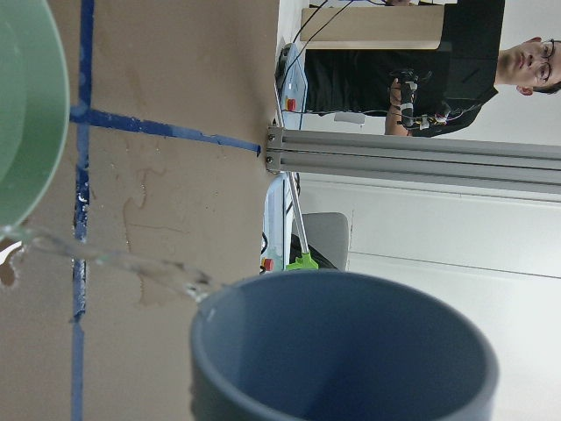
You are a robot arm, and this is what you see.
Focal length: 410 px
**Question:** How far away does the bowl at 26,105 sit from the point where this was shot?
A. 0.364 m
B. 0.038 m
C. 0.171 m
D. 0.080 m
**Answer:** C.

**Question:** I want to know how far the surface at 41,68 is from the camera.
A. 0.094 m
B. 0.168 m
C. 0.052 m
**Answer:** B.

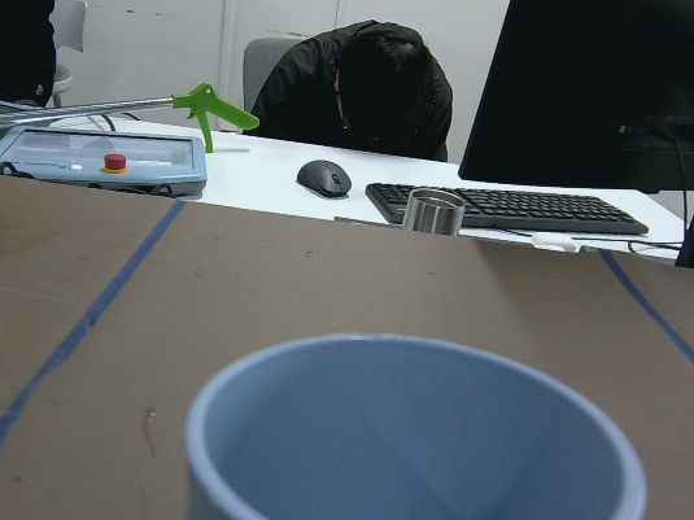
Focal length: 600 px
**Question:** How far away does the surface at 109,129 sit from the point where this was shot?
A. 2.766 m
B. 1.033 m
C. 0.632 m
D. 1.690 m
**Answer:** B.

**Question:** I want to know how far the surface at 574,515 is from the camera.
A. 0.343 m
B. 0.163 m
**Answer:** B.

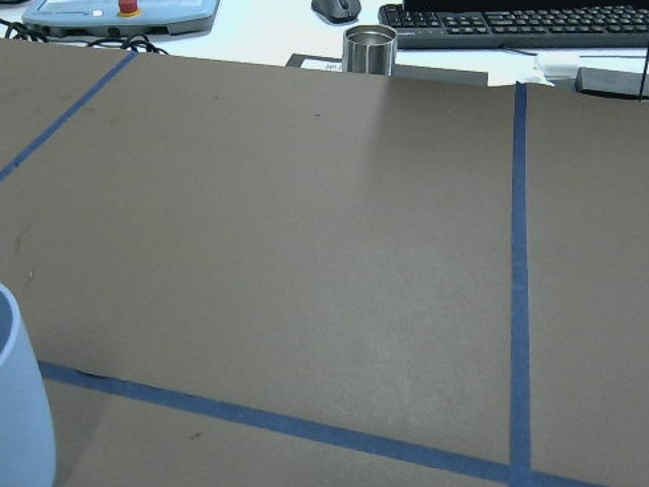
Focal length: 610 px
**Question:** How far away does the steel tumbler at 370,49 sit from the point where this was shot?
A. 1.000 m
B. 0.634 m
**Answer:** B.

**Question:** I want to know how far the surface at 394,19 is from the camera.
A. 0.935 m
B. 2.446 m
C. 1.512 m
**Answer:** A.

